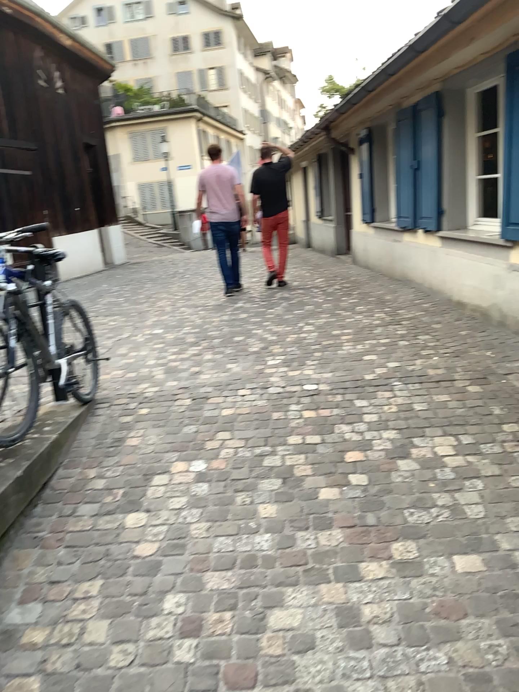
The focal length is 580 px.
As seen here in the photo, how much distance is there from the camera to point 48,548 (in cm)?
230

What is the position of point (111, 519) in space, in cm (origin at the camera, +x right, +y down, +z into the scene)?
(-64, 74, 245)

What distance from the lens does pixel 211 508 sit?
246 cm

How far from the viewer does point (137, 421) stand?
3389 mm

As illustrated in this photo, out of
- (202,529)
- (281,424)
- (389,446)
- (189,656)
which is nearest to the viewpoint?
(189,656)

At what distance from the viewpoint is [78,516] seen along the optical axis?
98.0 inches

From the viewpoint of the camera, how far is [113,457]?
117 inches

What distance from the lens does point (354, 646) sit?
5.63ft

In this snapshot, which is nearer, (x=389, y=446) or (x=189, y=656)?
(x=189, y=656)

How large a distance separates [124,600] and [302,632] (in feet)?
2.06

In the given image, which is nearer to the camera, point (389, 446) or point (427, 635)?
point (427, 635)

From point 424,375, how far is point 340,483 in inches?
54.5

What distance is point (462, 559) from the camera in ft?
6.64

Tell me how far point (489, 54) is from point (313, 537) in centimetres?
377

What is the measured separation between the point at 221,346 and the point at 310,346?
74 cm

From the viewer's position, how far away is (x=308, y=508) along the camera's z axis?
241 cm

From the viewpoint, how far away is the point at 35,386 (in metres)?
2.65

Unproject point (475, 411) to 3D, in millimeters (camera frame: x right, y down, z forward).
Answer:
(1158, 360, 3105)

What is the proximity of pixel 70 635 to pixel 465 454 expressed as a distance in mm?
1821

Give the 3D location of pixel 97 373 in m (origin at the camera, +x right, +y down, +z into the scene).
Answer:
(-0.97, 0.17, 3.42)

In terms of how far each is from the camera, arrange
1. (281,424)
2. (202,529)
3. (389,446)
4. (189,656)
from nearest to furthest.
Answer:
(189,656)
(202,529)
(389,446)
(281,424)

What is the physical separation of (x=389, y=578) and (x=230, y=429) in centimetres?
137
